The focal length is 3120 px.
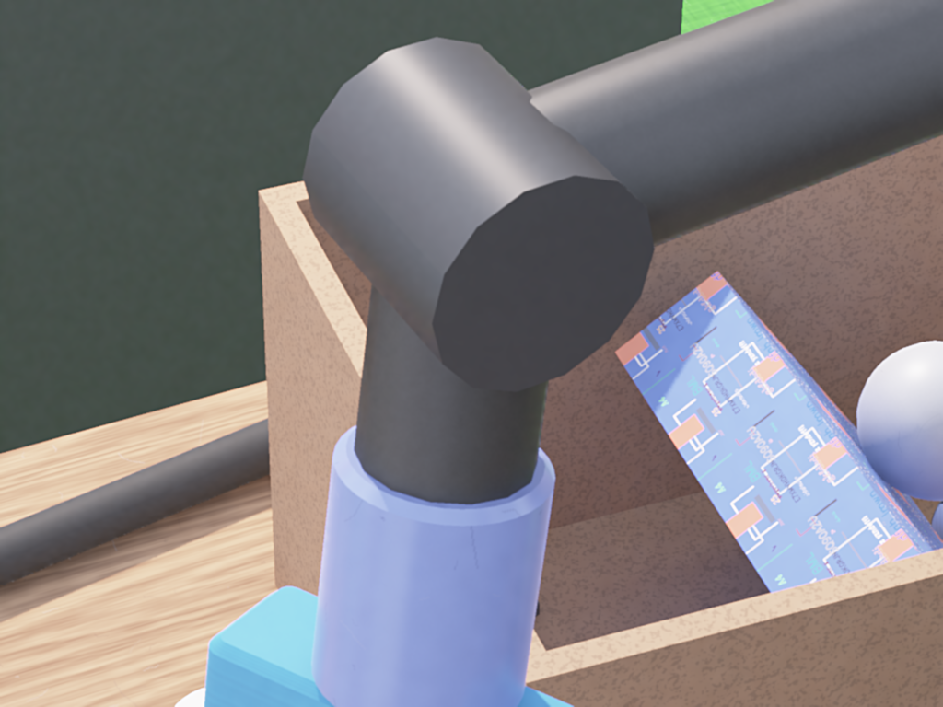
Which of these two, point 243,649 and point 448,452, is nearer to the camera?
point 448,452

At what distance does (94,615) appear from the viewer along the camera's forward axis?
1394 mm

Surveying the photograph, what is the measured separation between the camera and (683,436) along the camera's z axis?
4.213 feet

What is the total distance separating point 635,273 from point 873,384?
55.1cm

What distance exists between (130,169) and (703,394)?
664mm

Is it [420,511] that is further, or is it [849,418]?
[849,418]

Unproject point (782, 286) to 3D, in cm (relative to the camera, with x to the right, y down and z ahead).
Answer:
(13.9, -3.0, 139.6)

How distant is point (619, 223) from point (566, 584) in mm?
675

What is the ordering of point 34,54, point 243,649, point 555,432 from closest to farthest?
point 243,649 < point 555,432 < point 34,54

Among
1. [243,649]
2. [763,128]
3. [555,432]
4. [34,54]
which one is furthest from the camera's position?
[34,54]

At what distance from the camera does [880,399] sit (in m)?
1.286

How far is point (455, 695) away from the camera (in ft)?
2.638

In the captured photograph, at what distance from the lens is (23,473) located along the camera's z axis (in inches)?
57.78

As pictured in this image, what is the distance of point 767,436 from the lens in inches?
49.59

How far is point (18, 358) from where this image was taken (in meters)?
1.919

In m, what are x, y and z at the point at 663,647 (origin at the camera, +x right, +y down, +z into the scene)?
(0.066, 0.101, 1.069)

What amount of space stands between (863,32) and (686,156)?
5.7cm

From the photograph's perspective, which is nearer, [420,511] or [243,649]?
[420,511]

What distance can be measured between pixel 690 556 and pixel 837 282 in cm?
14.2

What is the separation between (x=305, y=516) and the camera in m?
1.322

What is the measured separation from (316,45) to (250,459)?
0.487 metres

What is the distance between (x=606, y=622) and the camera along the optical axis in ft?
4.557

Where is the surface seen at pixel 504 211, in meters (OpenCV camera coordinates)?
(0.008, -0.033, 0.725)
